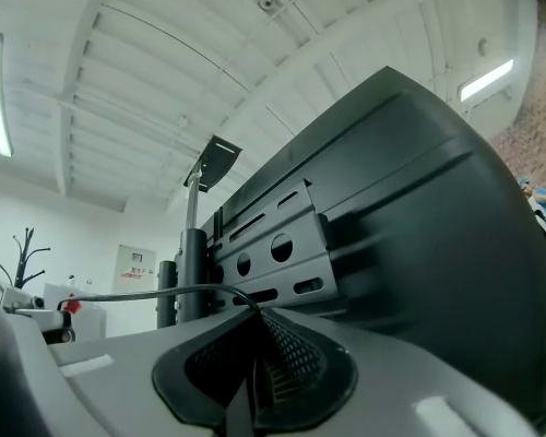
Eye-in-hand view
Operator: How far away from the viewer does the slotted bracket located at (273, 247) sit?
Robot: Roughly 0.6 ft
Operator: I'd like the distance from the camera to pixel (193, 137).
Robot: Roughly 4.9 ft
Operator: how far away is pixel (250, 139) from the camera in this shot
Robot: Roughly 5.4 ft
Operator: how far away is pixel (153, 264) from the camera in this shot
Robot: Roughly 5.6 ft
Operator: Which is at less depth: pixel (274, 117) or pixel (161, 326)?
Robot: Pixel (161, 326)
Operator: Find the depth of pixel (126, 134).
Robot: Roughly 3.9 ft
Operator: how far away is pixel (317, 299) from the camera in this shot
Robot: Roughly 0.4 ft
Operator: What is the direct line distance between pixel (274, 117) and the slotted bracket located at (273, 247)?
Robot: Roughly 5.5 ft
